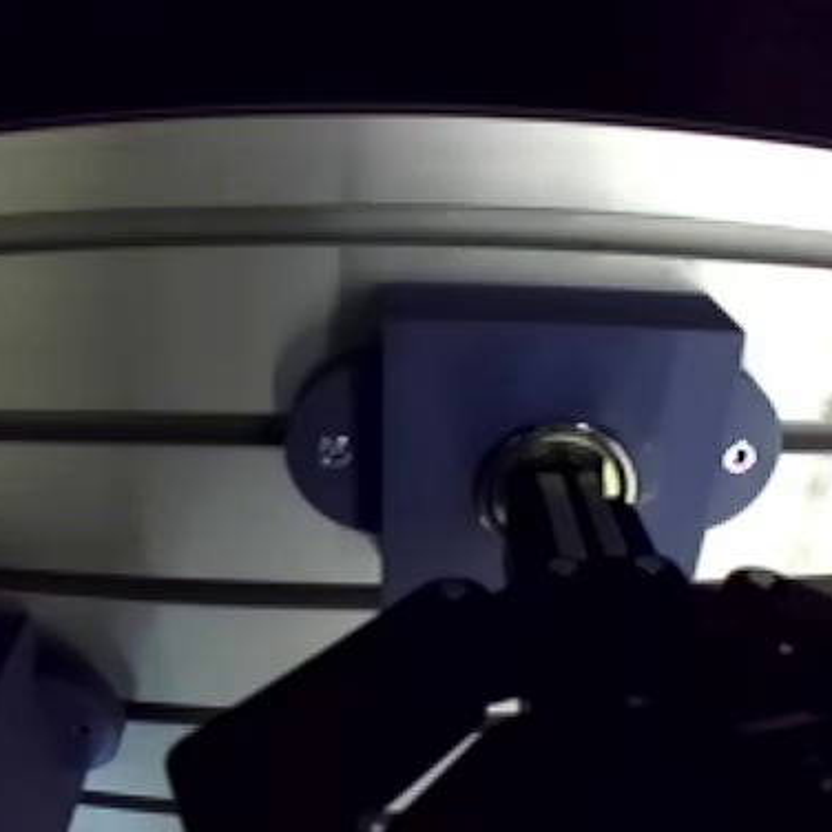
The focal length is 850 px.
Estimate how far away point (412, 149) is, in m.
0.17
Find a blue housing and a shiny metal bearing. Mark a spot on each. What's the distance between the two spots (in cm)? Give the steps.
Blue housing: pixel (556, 366), depth ≈ 16.7 cm
Shiny metal bearing: pixel (563, 450), depth ≈ 17.2 cm
Difference in the image plane ≈ 1.7 cm
Depth difference = 17.2 - 16.7 = 0.5 cm
Total distance = sqrt(difference in the image plane^2 + depth difference^2) = sqrt(1.7^2 + 0.5^2) = 1.8 cm
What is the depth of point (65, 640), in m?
0.23
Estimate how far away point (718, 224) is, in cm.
18.3
